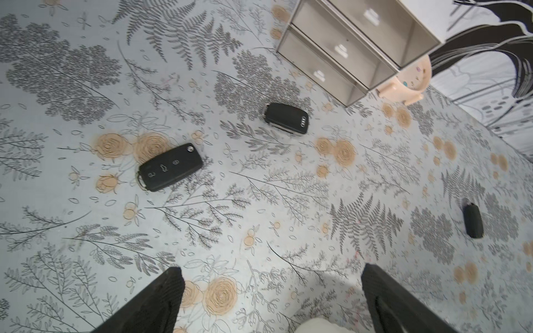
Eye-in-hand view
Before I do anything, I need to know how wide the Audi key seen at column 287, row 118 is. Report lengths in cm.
3.5cm.
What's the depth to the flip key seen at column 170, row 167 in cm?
21.1cm.
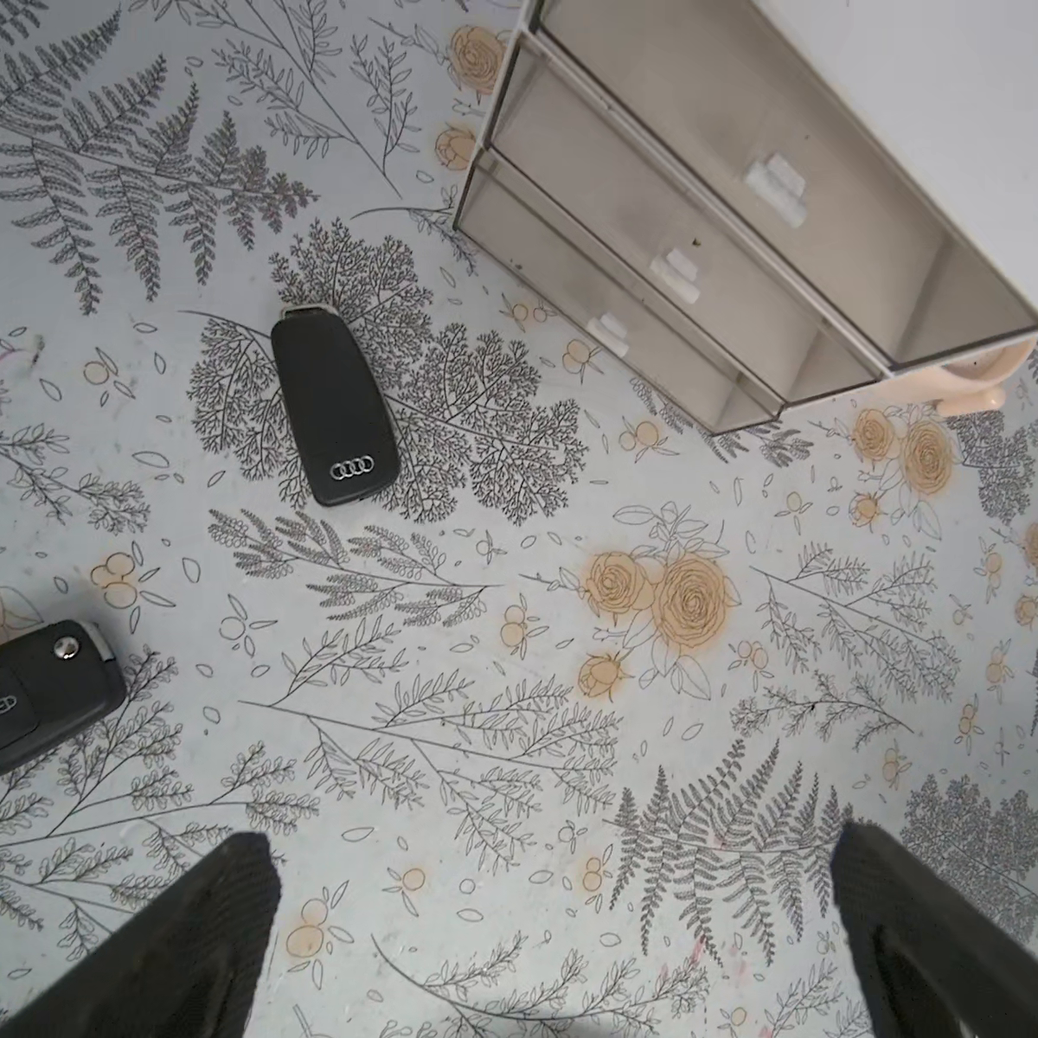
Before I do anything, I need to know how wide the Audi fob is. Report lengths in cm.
3.4cm.
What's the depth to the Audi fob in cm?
20.9cm.
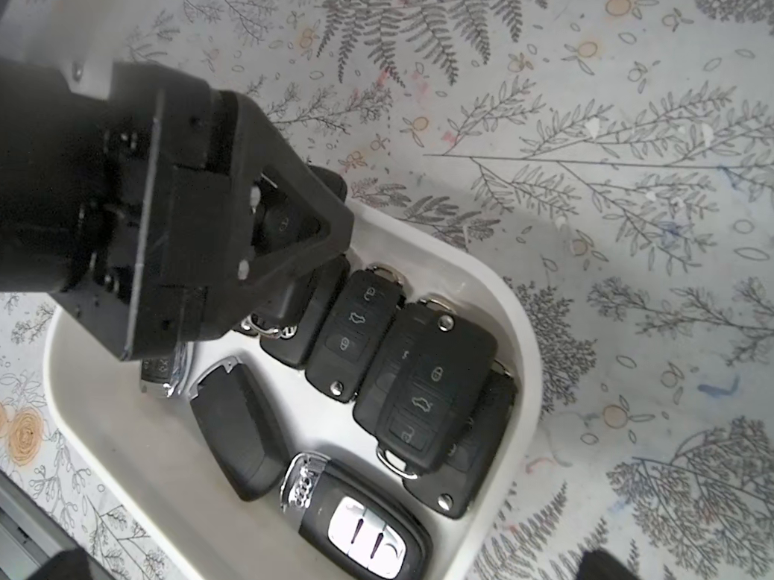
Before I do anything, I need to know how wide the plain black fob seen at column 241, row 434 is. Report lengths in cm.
4.1cm.
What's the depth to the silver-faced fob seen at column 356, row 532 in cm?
23.5cm.
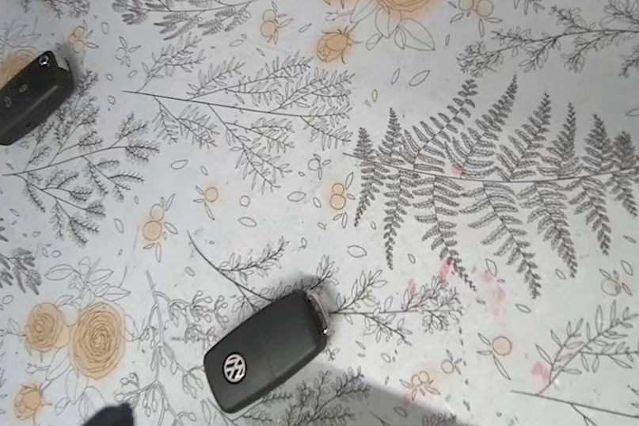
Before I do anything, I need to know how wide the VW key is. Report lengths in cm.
3.6cm.
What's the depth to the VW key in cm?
26.3cm.
